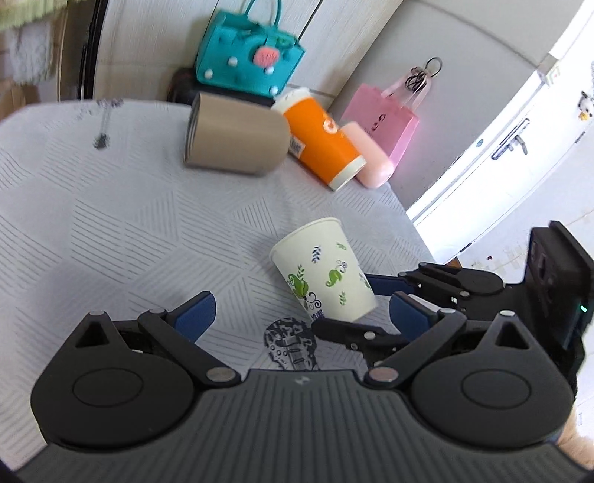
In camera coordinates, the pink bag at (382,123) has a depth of 93.5 centimetres.
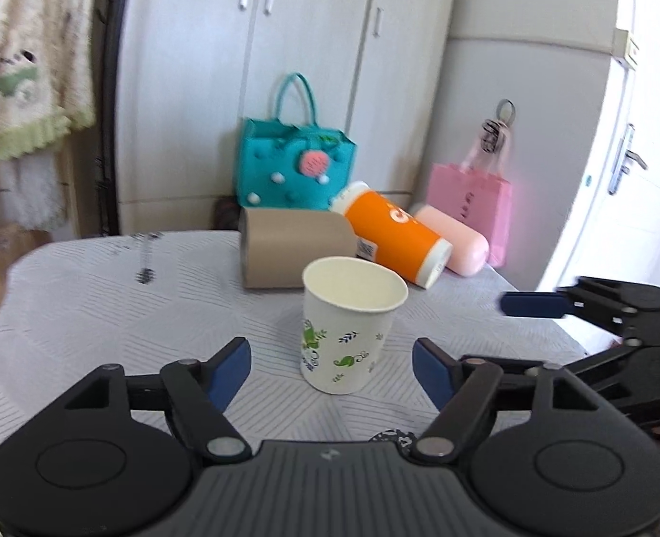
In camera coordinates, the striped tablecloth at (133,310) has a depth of 26.9 centimetres.
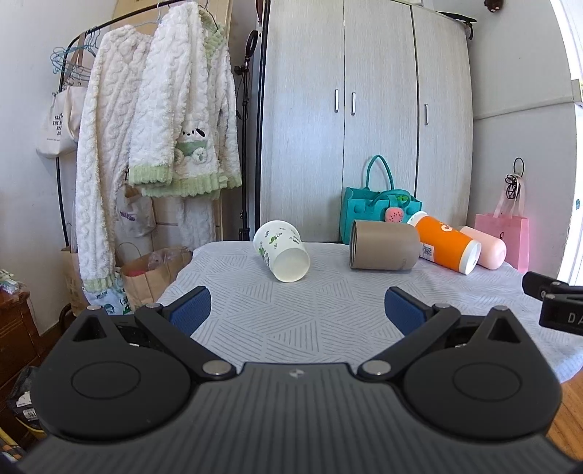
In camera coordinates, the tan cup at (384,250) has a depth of 37.6 centimetres.
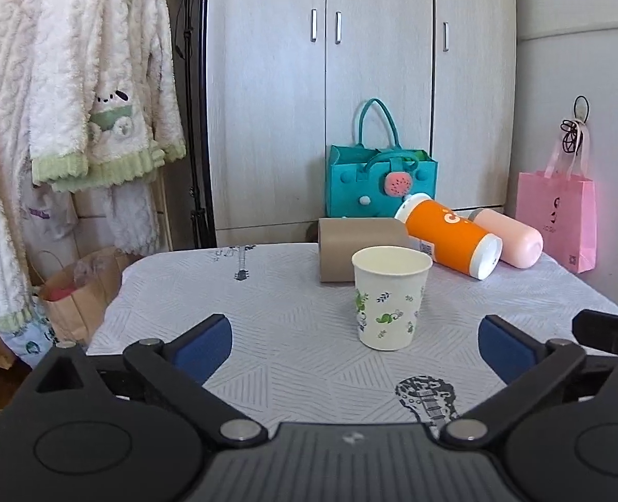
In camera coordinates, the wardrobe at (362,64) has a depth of 101.9 centimetres.
